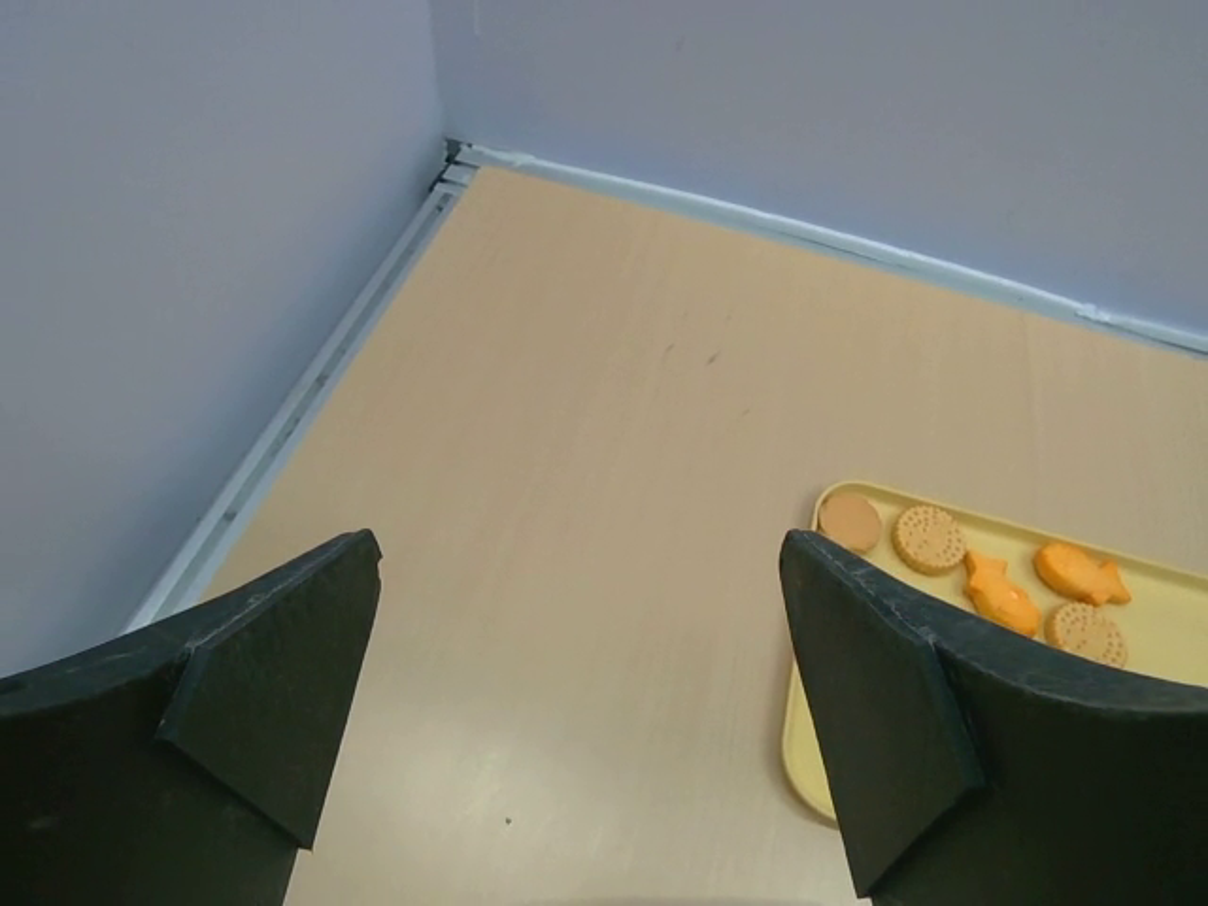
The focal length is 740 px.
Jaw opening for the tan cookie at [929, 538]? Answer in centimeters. 5 cm
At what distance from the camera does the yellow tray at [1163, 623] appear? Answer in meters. 0.48 m
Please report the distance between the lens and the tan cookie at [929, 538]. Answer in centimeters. 49 cm
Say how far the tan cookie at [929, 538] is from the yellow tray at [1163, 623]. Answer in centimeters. 16 cm
